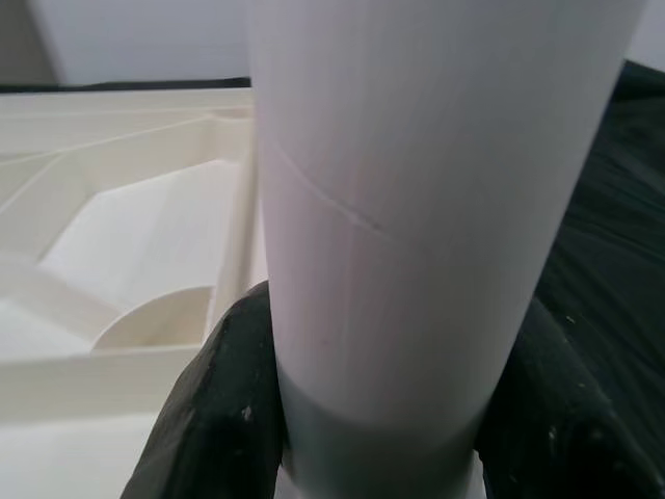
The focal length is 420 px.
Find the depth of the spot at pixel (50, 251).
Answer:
20.6cm
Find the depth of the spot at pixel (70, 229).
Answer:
22.4cm
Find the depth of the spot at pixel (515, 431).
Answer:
5.8cm
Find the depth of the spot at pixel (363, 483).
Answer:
6.3cm
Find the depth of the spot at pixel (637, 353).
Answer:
14.7cm
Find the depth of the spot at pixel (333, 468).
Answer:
6.3cm
